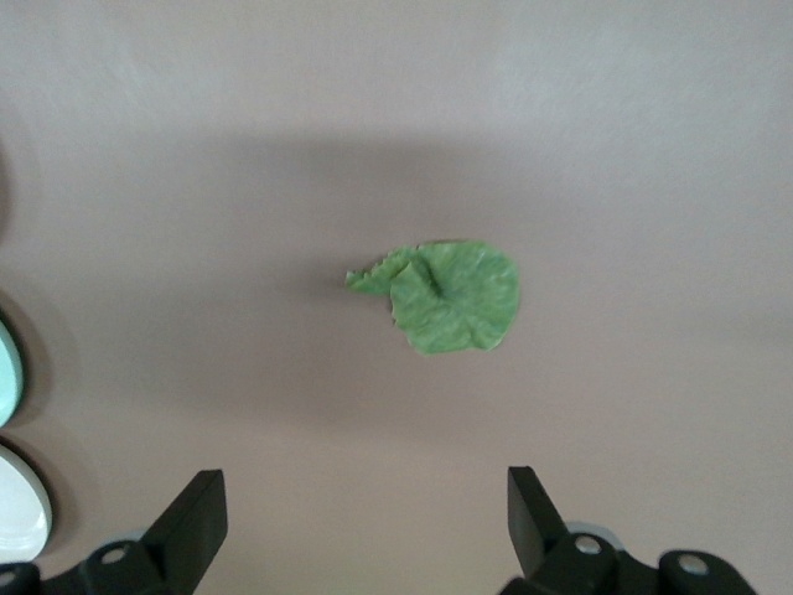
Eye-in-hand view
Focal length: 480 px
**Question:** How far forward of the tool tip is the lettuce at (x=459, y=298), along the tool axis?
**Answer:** 10.0 in

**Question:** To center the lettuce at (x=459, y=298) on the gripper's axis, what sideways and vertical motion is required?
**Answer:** right: 2.5 in and up: 1.2 in

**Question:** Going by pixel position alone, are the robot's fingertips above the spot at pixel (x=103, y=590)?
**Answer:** yes

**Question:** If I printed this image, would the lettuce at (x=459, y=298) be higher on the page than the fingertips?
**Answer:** yes

